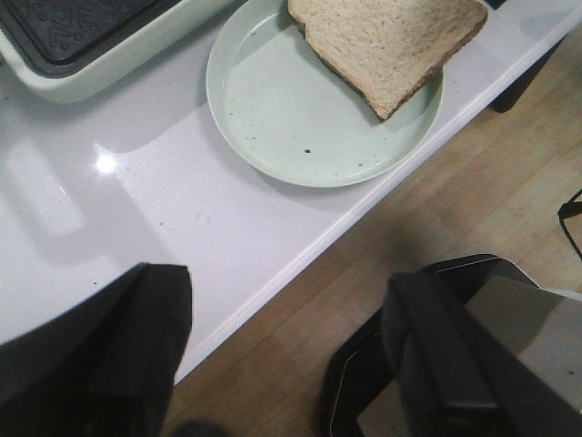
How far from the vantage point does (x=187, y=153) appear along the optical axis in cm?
35.7

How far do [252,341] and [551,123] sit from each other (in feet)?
3.13

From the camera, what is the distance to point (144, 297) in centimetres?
9.7

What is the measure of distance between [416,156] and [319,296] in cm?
78.2

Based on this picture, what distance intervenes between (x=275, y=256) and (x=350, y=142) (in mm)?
105

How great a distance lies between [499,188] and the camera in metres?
1.15

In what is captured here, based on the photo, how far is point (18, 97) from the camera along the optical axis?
0.38 metres

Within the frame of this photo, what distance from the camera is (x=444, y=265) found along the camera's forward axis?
1022 millimetres

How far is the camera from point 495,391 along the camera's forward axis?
0.07 meters

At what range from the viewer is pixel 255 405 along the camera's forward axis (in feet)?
3.31

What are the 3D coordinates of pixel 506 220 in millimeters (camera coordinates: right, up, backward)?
(537, -56, -1121)

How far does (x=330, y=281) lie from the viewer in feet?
3.56

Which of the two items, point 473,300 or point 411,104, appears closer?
point 411,104

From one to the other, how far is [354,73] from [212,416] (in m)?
0.91

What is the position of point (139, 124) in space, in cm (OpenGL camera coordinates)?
(-12.4, 6.0, -36.6)

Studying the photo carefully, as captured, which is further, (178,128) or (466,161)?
(466,161)

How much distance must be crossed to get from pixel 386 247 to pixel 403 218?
0.282 ft

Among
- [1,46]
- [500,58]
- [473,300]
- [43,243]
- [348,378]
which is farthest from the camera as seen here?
[348,378]

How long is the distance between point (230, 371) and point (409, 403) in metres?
1.02

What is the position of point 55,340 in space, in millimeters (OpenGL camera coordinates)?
(-39, -24, -75)

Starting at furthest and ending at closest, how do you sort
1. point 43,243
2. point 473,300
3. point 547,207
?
point 547,207, point 473,300, point 43,243

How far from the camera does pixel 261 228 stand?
0.34 m

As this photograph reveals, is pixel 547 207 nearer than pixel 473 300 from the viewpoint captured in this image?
No
